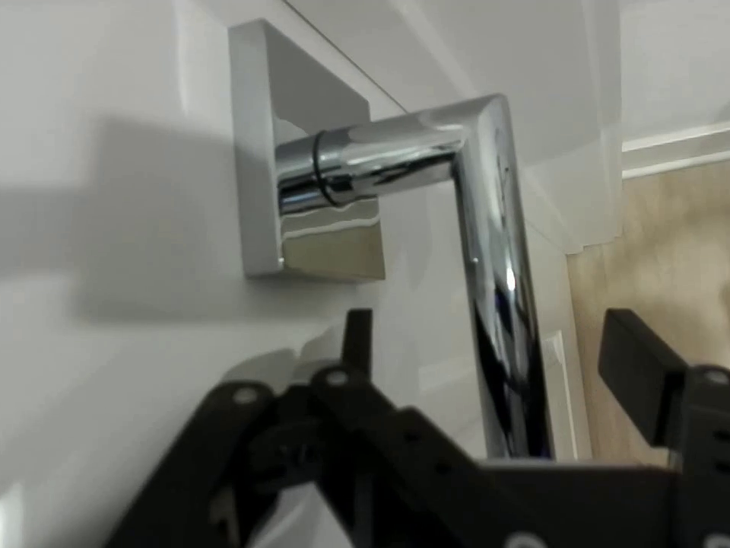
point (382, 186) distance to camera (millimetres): 162
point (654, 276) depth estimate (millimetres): 950
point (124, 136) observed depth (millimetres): 122
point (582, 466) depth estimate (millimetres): 96
